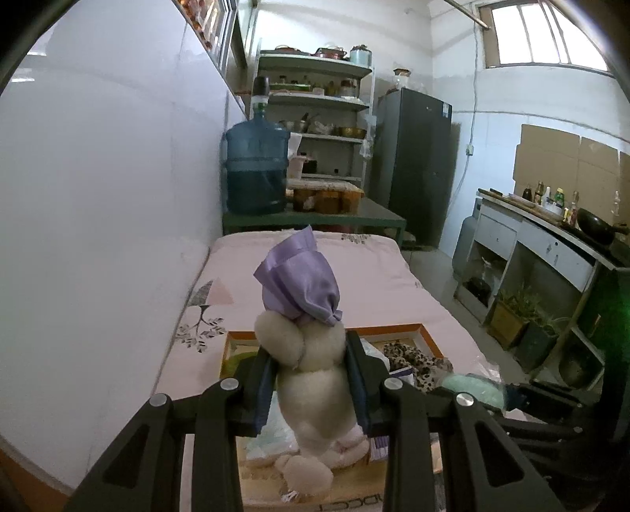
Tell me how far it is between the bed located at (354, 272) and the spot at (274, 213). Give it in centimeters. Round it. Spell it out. fifty-three centimetres
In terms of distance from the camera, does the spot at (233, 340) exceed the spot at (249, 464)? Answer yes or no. yes
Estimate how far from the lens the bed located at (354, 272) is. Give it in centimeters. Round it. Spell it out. fifty-five centimetres
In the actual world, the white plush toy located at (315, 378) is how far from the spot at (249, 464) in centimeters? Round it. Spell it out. eighteen centimetres
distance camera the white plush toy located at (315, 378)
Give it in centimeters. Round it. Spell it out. nine centimetres
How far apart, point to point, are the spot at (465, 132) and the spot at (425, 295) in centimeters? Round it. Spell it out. two hundred ten centimetres
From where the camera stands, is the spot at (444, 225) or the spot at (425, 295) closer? the spot at (425, 295)
